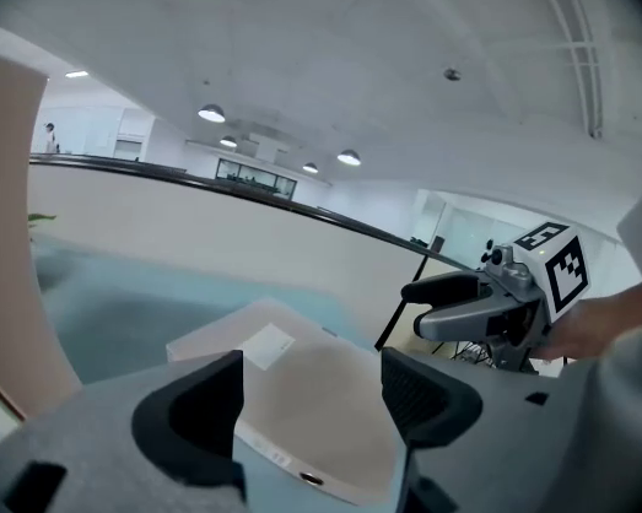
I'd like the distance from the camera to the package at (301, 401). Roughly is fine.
20 cm

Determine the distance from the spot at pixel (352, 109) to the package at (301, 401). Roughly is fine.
500 cm

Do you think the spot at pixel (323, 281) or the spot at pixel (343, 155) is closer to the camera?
the spot at pixel (323, 281)

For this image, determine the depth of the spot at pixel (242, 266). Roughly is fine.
54 cm

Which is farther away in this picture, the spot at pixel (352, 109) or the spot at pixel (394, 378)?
the spot at pixel (352, 109)

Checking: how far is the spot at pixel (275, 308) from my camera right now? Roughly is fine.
37 cm

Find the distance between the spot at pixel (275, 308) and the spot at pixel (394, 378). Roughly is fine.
33 cm

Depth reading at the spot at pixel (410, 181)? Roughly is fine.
362 cm

